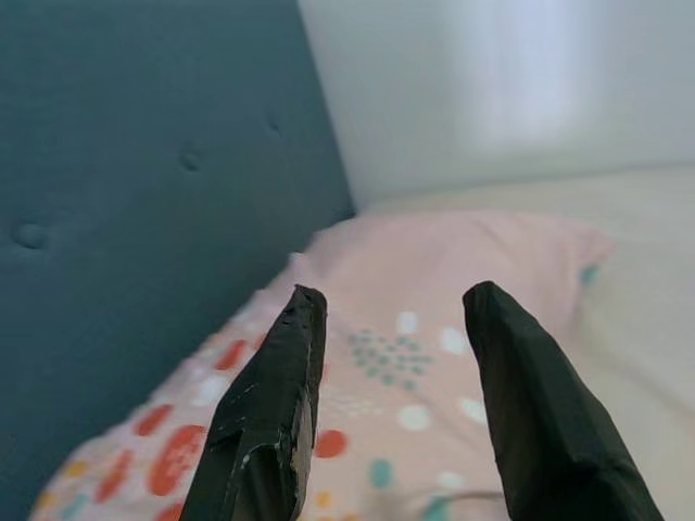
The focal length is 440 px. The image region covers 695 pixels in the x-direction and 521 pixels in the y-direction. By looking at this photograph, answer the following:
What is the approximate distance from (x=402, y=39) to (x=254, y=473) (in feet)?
2.945

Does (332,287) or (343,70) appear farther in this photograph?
(343,70)

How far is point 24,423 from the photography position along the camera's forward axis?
0.371 metres

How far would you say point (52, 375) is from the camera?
0.393 metres

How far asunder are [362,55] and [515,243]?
0.583 metres

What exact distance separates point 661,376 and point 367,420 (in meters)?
0.307

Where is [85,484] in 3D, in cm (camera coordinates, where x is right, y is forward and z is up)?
(-18.9, 31.6, -15.9)

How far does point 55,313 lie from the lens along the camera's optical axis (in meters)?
0.399

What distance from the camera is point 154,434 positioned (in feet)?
1.051

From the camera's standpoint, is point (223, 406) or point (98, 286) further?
point (98, 286)

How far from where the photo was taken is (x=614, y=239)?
24.34 inches

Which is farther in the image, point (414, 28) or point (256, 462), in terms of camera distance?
point (414, 28)

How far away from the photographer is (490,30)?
78.7 cm

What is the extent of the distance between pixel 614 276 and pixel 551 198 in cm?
27.2

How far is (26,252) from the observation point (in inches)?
15.02

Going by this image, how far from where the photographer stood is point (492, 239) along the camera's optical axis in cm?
44.8

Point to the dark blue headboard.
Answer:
[131,163]

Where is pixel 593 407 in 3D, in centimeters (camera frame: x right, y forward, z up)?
(3.7, 6.7, -2.2)
